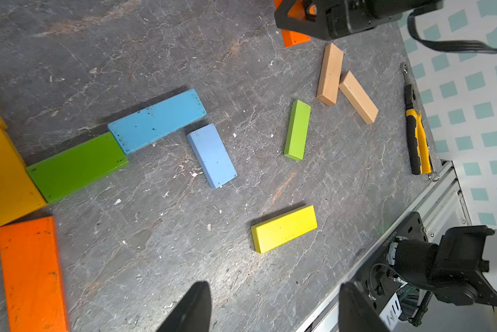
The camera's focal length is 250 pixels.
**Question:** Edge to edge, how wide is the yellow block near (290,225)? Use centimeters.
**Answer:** Approximately 3.1 centimeters.

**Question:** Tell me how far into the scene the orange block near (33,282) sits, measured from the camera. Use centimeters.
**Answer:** Approximately 17.5 centimeters.

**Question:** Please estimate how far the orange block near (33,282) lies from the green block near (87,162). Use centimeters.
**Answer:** Approximately 8.5 centimeters.

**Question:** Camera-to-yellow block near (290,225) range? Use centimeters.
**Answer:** Approximately 30.0 centimeters.

